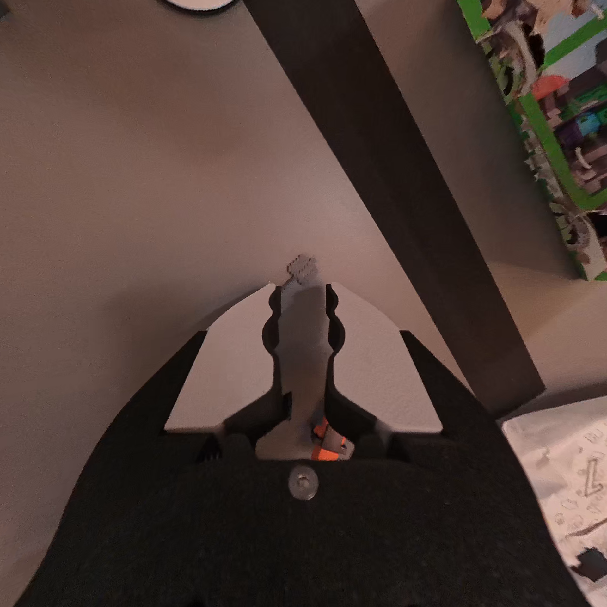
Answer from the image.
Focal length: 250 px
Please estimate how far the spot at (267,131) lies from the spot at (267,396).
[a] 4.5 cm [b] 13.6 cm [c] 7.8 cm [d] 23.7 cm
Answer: b
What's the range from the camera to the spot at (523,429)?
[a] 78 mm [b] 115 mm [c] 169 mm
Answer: c
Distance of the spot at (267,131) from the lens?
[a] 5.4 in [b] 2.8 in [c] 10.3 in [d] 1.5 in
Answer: a
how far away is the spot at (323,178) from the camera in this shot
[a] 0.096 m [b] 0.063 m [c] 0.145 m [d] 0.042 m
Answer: c
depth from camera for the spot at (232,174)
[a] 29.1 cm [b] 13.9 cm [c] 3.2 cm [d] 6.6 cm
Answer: b
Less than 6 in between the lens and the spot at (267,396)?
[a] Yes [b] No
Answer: a
